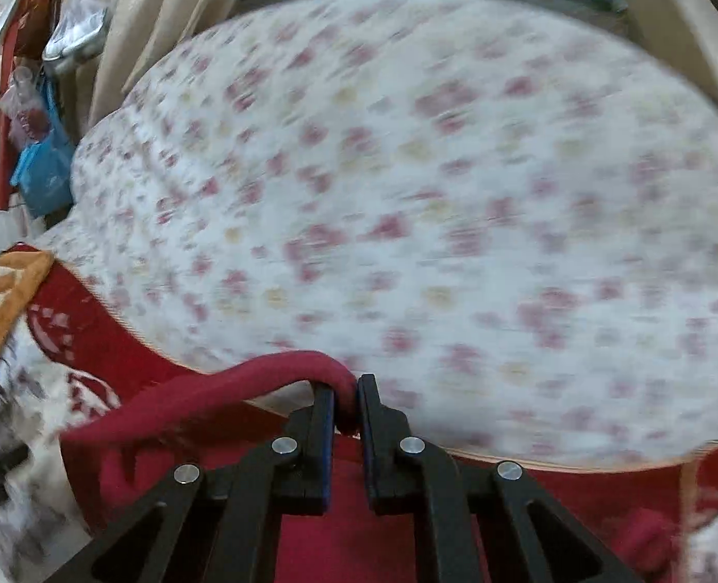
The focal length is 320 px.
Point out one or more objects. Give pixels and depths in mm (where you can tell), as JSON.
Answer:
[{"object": "red garment", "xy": [224, 399]}, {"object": "floral white bedsheet", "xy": [425, 229], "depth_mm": 293}]

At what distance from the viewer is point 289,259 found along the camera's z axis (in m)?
0.326

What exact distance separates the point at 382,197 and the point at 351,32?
0.219m

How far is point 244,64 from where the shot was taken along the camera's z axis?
0.327 meters

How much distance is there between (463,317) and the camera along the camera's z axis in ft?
0.930

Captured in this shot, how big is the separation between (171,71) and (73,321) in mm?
430

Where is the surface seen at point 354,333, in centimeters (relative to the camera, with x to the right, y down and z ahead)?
(-0.4, 4.0, 30.5)

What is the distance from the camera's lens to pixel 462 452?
0.937 feet

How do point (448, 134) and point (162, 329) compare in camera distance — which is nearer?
point (448, 134)

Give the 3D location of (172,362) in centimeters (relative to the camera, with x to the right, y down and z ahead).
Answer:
(-24.5, 9.3, 35.9)

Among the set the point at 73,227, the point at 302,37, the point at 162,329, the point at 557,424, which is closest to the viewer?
the point at 557,424

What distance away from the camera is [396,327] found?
0.296m

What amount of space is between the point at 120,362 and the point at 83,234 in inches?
12.82

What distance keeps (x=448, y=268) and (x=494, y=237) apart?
56mm

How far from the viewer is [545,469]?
260 millimetres

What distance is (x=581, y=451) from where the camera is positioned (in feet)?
0.823

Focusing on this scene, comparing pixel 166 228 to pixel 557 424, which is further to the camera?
pixel 166 228

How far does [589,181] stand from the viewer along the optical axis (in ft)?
0.833
